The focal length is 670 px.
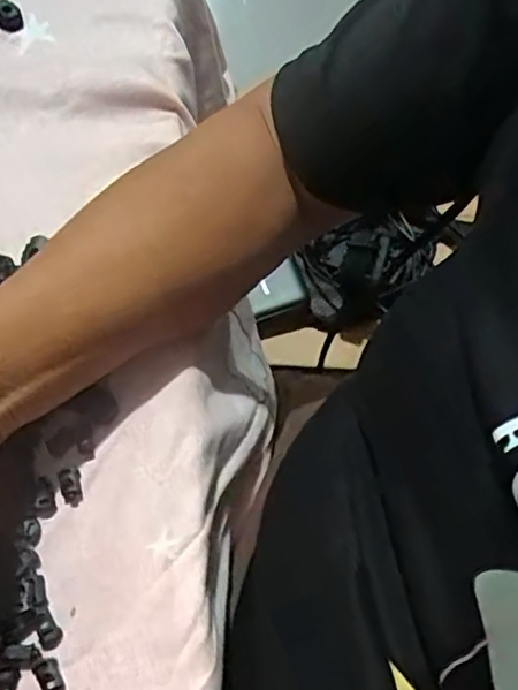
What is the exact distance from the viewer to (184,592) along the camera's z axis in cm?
30.2

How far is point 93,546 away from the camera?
31.0cm

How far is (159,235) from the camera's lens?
309 millimetres

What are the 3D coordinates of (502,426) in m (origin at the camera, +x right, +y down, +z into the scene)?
(0.071, 0.024, 0.206)

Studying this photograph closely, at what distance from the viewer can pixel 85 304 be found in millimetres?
295

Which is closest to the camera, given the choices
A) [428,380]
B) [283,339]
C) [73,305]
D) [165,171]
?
[428,380]

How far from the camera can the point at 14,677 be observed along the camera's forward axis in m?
0.285

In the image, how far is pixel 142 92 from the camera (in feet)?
1.377

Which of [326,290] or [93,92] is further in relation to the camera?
[326,290]

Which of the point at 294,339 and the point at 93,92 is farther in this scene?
the point at 294,339

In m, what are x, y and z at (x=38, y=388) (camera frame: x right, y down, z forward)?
(-0.096, 0.019, 0.286)

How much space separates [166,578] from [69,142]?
0.269 metres

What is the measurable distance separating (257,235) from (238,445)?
0.378 feet

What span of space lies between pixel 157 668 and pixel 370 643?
0.103 metres

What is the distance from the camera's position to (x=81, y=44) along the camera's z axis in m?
0.440

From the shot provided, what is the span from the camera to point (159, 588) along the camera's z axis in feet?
0.986

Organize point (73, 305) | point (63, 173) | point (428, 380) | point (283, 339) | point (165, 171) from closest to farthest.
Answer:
1. point (428, 380)
2. point (73, 305)
3. point (165, 171)
4. point (63, 173)
5. point (283, 339)

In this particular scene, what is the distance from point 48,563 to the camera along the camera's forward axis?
30.5 cm

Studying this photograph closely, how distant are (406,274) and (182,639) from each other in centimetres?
42.7

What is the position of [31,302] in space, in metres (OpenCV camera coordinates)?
(-0.099, -0.019, 0.284)

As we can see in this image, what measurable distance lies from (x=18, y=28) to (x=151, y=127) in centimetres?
13.0

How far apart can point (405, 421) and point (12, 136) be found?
307mm

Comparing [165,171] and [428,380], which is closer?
[428,380]
